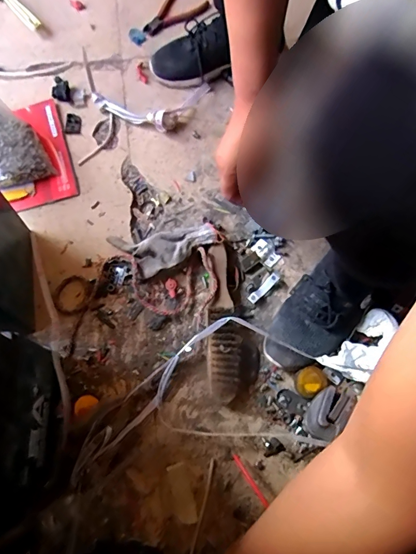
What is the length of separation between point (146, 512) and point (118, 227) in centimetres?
42.3

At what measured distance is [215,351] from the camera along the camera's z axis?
54.2 centimetres

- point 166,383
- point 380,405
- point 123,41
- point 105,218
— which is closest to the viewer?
point 380,405

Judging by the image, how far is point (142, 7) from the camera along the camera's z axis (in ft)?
2.739

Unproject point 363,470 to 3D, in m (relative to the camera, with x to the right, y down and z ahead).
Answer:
(0.094, 0.118, 0.241)

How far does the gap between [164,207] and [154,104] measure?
23.0 cm

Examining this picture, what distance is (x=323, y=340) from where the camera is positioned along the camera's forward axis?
555 mm

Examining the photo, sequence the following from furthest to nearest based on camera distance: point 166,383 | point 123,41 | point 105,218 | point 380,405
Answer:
point 123,41 → point 105,218 → point 166,383 → point 380,405

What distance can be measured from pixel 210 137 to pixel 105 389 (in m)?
0.466

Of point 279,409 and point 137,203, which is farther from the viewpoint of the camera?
point 137,203

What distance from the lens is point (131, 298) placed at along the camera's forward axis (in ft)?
1.979

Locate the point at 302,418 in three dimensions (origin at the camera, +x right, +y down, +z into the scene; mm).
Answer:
(128, 194, 542)

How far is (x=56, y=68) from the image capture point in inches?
30.17

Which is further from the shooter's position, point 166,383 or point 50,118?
point 50,118

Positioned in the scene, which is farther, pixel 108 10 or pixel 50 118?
pixel 108 10

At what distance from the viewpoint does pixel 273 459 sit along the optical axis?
1.722ft

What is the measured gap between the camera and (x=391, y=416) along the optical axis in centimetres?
23.0

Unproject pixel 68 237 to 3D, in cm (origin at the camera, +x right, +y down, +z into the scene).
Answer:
(-22.9, -6.4, 64.1)

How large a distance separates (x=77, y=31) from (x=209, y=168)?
1.405 feet

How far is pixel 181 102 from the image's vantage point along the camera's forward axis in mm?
750

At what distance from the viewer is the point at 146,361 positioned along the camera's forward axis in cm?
57.0

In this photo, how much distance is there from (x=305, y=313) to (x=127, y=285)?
0.880 ft

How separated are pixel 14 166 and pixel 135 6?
0.449 metres
